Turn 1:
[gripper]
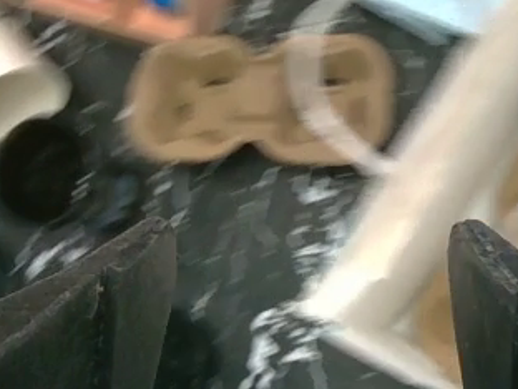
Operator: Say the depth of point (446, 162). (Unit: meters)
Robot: By my estimate, point (446, 162) is 0.358m from the camera.
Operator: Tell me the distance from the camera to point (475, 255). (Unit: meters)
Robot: From where the picture was taken, point (475, 255) is about 0.117m away.
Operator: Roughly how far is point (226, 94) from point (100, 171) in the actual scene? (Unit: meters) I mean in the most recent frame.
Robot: As the crow flies, point (226, 94) to point (100, 171) is 0.128m.
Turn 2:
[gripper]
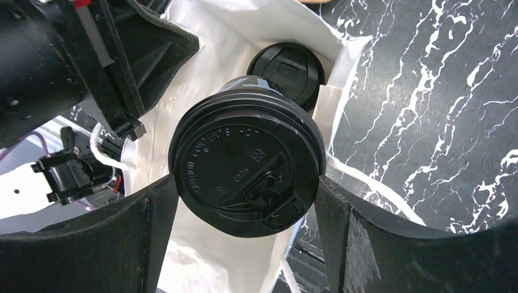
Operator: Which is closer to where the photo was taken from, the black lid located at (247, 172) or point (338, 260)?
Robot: In the depth comparison of the black lid located at (247, 172) and point (338, 260), the closer one is point (338, 260).
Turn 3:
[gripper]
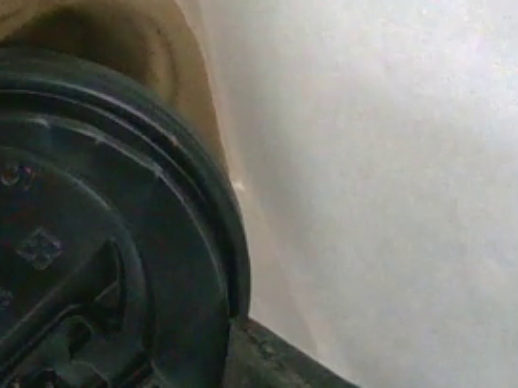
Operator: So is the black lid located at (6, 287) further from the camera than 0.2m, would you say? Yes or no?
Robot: No
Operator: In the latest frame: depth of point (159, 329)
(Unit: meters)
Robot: By my estimate, point (159, 329) is 0.141m from the camera.
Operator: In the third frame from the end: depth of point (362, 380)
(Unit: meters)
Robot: In camera coordinates, point (362, 380) has a depth of 0.562m.
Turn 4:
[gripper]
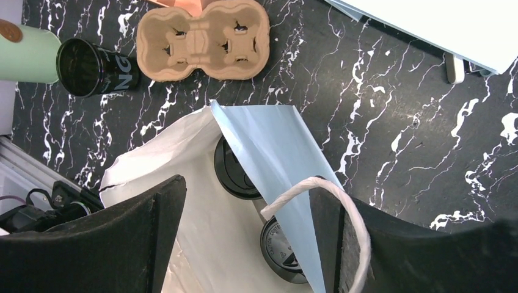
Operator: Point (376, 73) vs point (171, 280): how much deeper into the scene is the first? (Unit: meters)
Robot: Point (376, 73) is more remote from the camera than point (171, 280) by 0.136m.
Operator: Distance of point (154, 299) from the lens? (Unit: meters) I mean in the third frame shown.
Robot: The depth of point (154, 299) is 0.138m.
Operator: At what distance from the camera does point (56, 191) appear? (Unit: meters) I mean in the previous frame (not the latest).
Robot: Point (56, 191) lies at roughly 0.128m from the camera.
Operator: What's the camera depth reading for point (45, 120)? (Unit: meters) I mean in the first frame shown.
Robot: The range from the camera to point (45, 120) is 0.570m.
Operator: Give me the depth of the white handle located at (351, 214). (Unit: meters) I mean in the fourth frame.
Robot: The camera is separated from the white handle located at (351, 214) by 0.088m.
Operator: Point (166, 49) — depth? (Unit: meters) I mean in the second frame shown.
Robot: The z-distance from the camera to point (166, 49) is 0.178m.
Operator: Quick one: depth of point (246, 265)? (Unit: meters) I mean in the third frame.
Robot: The image puts point (246, 265) at a depth of 0.142m.
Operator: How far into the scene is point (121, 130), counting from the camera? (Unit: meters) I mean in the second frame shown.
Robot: Seen from the camera, point (121, 130) lies at a depth of 0.151m.
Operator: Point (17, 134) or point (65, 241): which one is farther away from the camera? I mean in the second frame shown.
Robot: In terms of distance to the camera, between point (17, 134) and point (65, 241) the larger belongs to point (17, 134).
